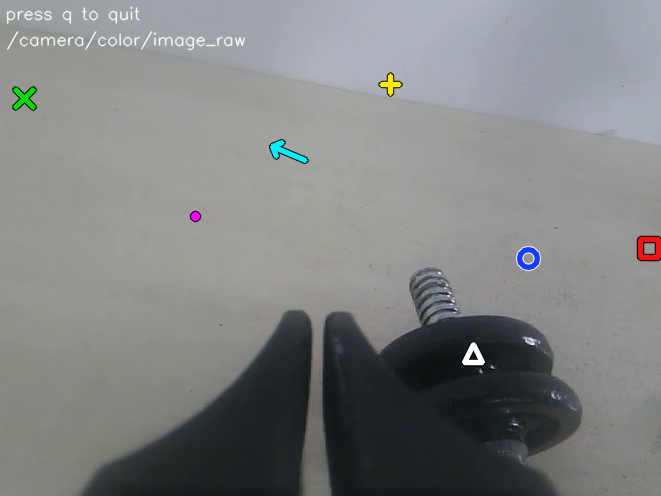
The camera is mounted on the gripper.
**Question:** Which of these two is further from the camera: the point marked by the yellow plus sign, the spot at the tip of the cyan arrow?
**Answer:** The point marked by the yellow plus sign.

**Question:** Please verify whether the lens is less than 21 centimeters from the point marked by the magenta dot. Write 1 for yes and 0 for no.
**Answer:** 0

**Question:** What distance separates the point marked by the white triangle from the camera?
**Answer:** 25 centimeters.

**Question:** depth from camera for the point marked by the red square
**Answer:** 48 centimeters.

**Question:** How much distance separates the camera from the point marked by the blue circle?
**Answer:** 44 centimeters.

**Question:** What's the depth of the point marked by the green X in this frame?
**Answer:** 48 centimeters.

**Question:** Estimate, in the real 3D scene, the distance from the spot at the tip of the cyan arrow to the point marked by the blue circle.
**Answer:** 25 centimeters.

